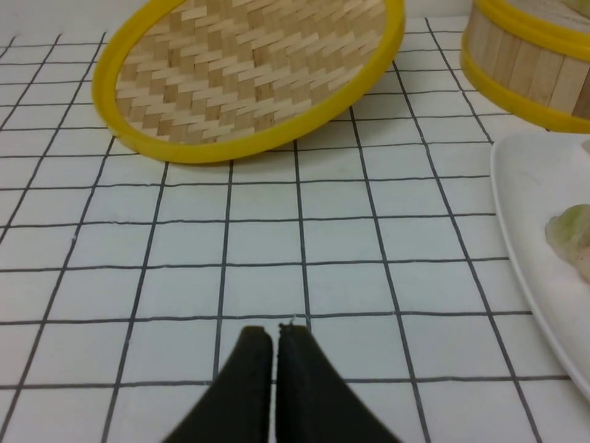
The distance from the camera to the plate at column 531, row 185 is 365mm.
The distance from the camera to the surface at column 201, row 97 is 457mm.
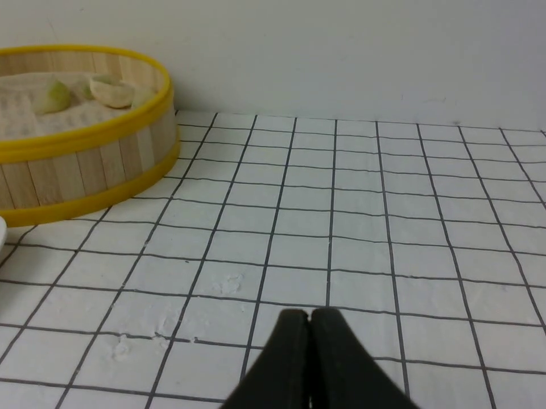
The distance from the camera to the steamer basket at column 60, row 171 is 408mm.
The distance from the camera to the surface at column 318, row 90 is 591mm.
